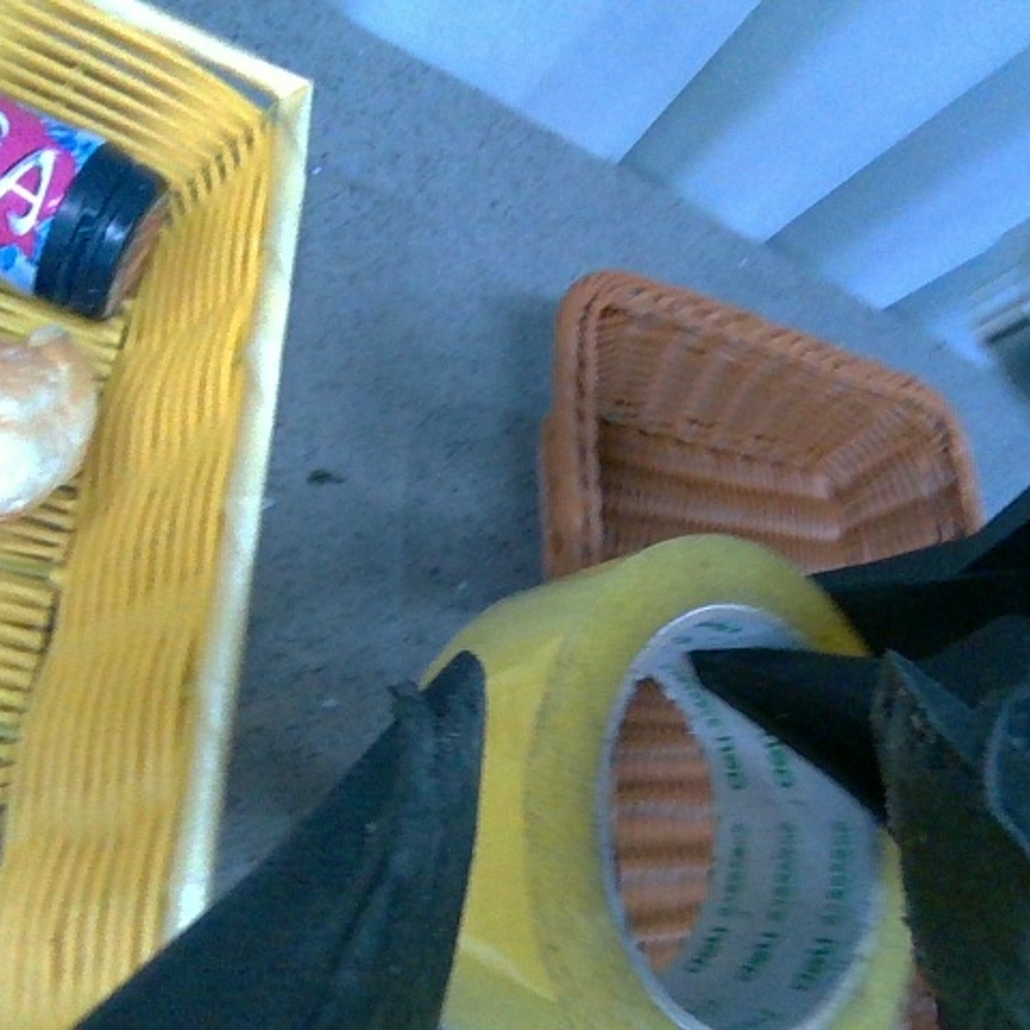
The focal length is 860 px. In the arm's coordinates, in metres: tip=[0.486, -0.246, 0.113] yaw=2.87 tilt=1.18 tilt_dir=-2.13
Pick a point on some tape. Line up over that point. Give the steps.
Tape: at (550, 797)
Spot straight below the gripper: (507, 758)
Error right in the picture ≈ 0.008 m
Error up in the picture ≈ -0.004 m
Picture right, in the arm's axes = (cos(yaw), sin(yaw)) = (cos(2.87), sin(2.87)) = (-0.963, 0.268)
Picture up, in the arm's axes = (-sin(yaw), cos(yaw)) = (-0.268, -0.963)
Move = error right × picture right + error up × picture up = 0.008 × (-0.963, 0.268) + (-0.004) × (-0.268, -0.963) = (-0.007, 0.006) m
New position = tip + move = (0.486, -0.246) + (-0.007, 0.006) = (0.479, -0.240) m
Distance to move = √((-0.007)² + 0.006²) = 0.009 m
Lined up to begin with (within 0.02 m)? 0.009 < 0.02, so yes
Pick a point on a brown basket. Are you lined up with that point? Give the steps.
Brown basket: at (762, 430)
Spot straight below the gripper: (507, 758)
Error right in the picture ≈ 0.195 m
Error up in the picture ≈ 0.225 m
Picture right, in the arm's axes = (cos(yaw), sin(yaw)) = (cos(2.87), sin(2.87)) = (-0.963, 0.268)
Picture up, in the arm's axes = (-sin(yaw), cos(yaw)) = (-0.268, -0.963)
Move = error right × picture right + error up × picture up = 0.195 × (-0.963, 0.268) + 0.225 × (-0.268, -0.963) = (-0.248, -0.164) m
New position = tip + move = (0.486, -0.246) + (-0.248, -0.164) = (0.238, -0.410) m
Distance to move = √((-0.248)² + (-0.164)²) = 0.297 m
Lined up (within 0.02 m)? 0.297 ≥ 0.02, so no
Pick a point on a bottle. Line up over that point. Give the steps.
Bottle: at (11, 162)
Spot straight below the gripper: (507, 758)
Error right in the picture ≈ -0.107 m
Error up in the picture ≈ 0.155 m
Picture right, in the arm's axes = (cos(yaw), sin(yaw)) = (cos(2.87), sin(2.87)) = (-0.963, 0.268)
Picture up, in the arm's axes = (-sin(yaw), cos(yaw)) = (-0.268, -0.963)
Move = error right × picture right + error up × picture up = -0.107 × (-0.963, 0.268) + 0.155 × (-0.268, -0.963) = (0.062, -0.178) m
New position = tip + move = (0.486, -0.246) + (0.062, -0.178) = (0.548, -0.424) m
Distance to move = √(0.062² + (-0.178)²) = 0.188 m
Lined up to begin with (within 0.02 m)? 0.188 ≥ 0.02, so no
